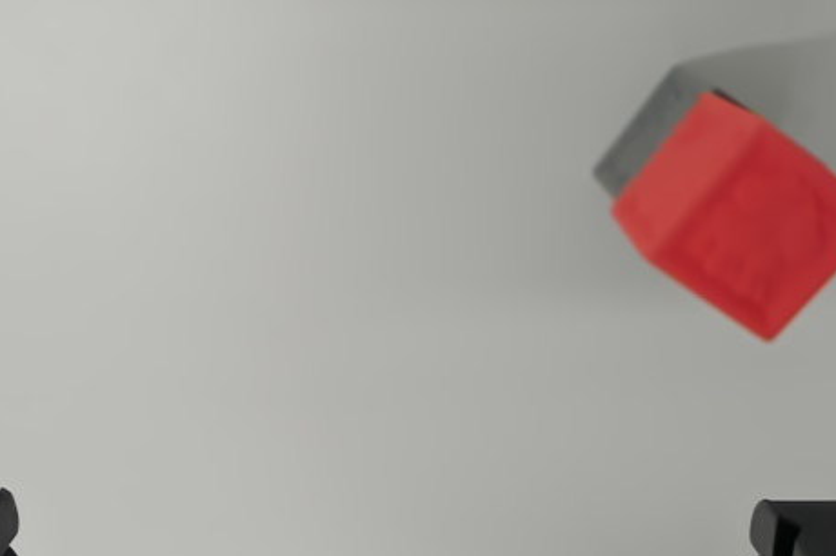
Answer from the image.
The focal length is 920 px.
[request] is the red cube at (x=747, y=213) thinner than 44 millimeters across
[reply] no
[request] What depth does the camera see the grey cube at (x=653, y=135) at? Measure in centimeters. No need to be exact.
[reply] approximately 37 centimeters
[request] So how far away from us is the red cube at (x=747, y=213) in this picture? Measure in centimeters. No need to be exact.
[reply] approximately 29 centimeters
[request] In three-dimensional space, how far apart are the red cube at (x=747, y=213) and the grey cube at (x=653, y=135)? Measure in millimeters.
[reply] approximately 81 millimeters
